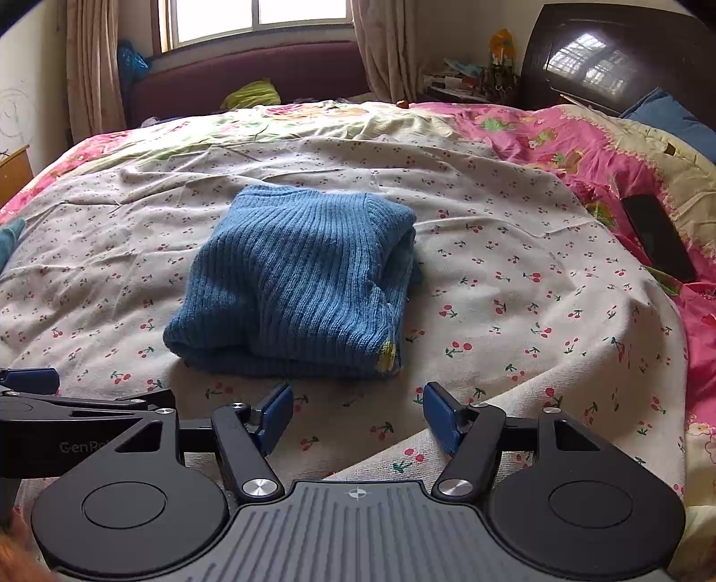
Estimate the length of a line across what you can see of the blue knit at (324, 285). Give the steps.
Actual size ≈ 15.2 cm
Edges: (189, 274), (406, 293)
Size in the image = √((406 − 189)² + (293 − 274)²) = 218 px
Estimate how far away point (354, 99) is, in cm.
177.6
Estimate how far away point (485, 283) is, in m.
0.27
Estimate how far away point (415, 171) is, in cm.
45.8
